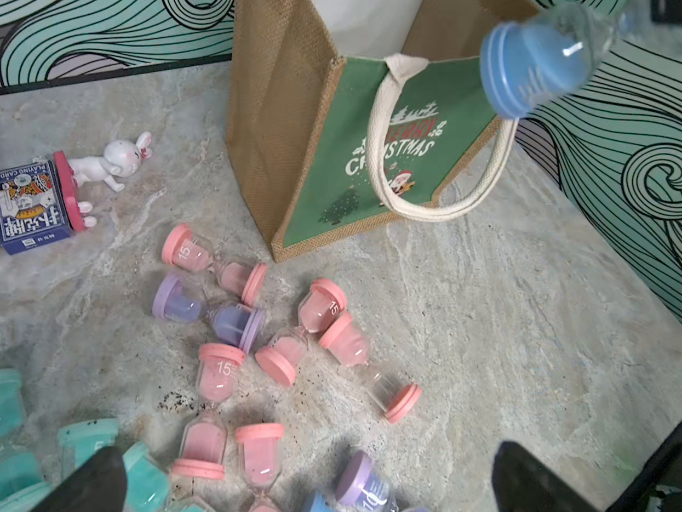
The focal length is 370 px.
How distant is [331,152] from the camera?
31.5 centimetres

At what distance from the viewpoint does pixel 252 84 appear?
0.338 metres

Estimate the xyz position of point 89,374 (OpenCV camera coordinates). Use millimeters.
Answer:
(-230, 101, 318)

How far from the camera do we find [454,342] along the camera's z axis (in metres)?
0.448

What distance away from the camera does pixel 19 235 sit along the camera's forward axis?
1.094 feet

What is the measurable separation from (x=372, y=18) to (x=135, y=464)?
0.458 m

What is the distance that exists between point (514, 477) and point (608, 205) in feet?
2.322

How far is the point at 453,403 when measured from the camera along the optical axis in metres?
0.413

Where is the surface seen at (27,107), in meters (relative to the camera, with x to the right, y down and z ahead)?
(-0.390, -0.173, 0.419)

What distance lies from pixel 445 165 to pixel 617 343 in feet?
1.050

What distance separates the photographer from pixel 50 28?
0.431 m

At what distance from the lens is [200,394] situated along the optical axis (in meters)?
0.322

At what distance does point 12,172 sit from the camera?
1.174ft

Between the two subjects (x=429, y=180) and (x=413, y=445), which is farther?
(x=429, y=180)

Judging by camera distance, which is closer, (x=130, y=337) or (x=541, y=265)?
(x=130, y=337)

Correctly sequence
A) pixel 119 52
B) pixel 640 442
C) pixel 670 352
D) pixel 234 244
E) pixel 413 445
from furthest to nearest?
pixel 670 352
pixel 119 52
pixel 640 442
pixel 234 244
pixel 413 445

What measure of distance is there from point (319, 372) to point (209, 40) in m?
0.505

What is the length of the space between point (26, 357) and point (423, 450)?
0.384m

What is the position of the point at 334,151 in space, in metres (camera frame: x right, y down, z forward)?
(-0.007, -0.084, 0.315)

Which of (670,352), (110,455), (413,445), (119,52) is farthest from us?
(670,352)

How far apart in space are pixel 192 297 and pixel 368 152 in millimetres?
215

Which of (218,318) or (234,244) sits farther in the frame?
(234,244)

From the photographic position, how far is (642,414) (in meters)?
0.477
